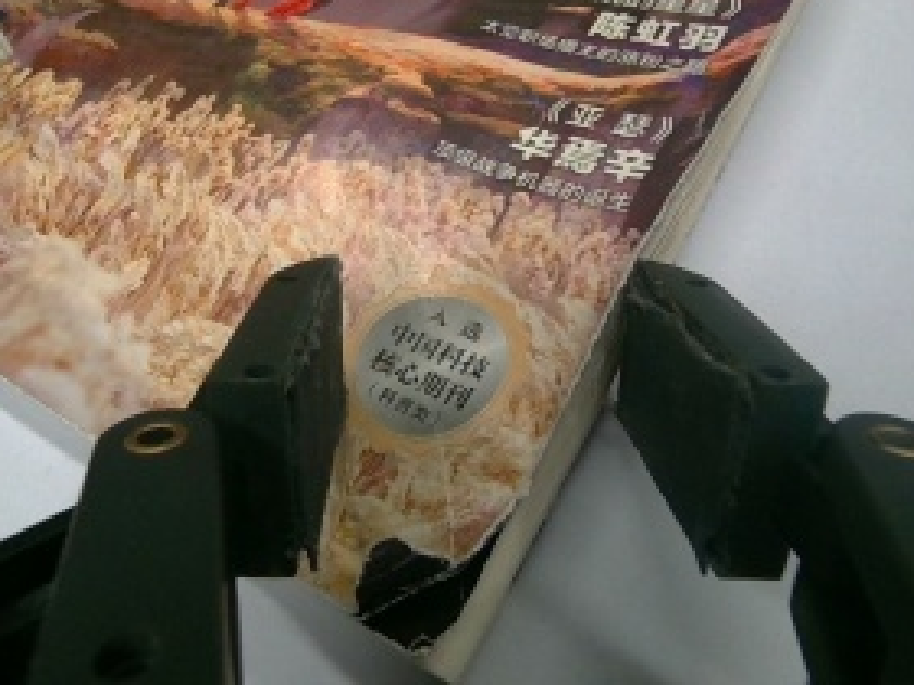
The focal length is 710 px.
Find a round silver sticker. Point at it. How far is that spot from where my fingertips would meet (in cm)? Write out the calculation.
Where the fingertips would meet: at (482, 334), depth ≈ 11.2 cm
Round silver sticker: at (435, 350), depth ≈ 9.4 cm
Ahead = object depth − fingertip depth = 9.4 − 11.2 = -1.8 cm
Right of the fingertips ≈ -0.8 cm
Down from the fingertips ≈ 0.1 cm
Distance = √(ahead² + right² + down²) = √((-1.8)² + (-0.8)² + 0.1²) = 2.0 cm
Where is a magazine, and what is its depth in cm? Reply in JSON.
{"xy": [226, 89], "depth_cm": 13.6}
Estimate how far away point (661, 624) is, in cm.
9.4
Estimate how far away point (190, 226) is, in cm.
11.3
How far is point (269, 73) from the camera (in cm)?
13.6
